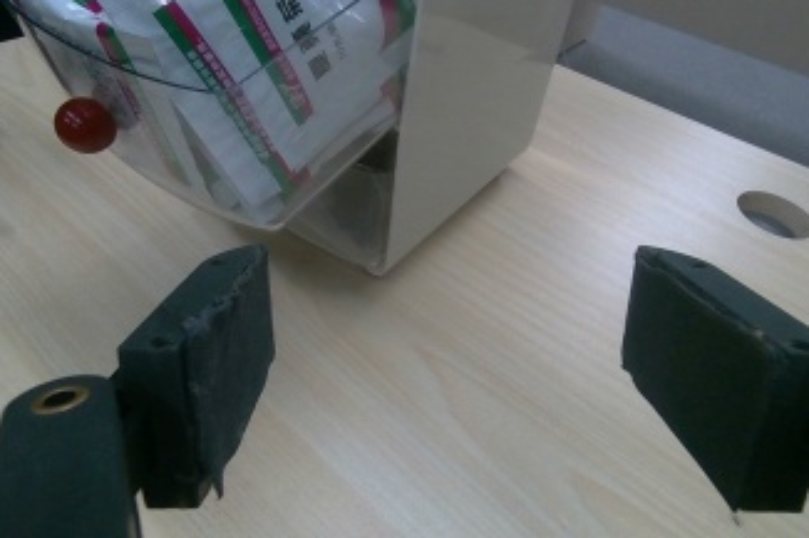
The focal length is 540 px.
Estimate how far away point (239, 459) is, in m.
0.215
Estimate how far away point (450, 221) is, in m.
0.327
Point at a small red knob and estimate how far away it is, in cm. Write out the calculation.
Pixel: (88, 130)
Opposite edges: (85, 97), (85, 152)
Size in pixels = 152 - 97 = 55 px
Physical size ~ 1.7 cm
Distance from the camera = focal length * physical size / size in pixels = 540 * 1.7 / 55 = 16.7 cm
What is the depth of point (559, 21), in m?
0.286
